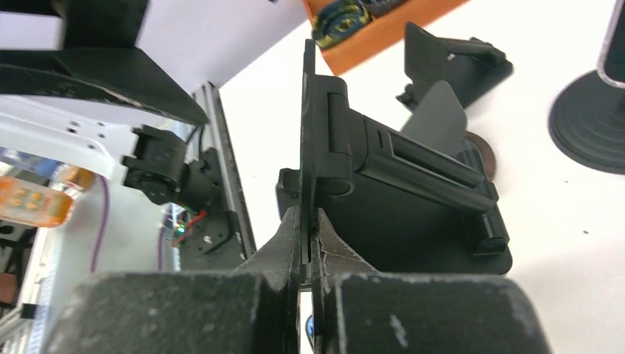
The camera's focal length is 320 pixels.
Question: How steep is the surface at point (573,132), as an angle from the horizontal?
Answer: about 9 degrees

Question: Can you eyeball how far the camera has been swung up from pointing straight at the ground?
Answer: about 41 degrees

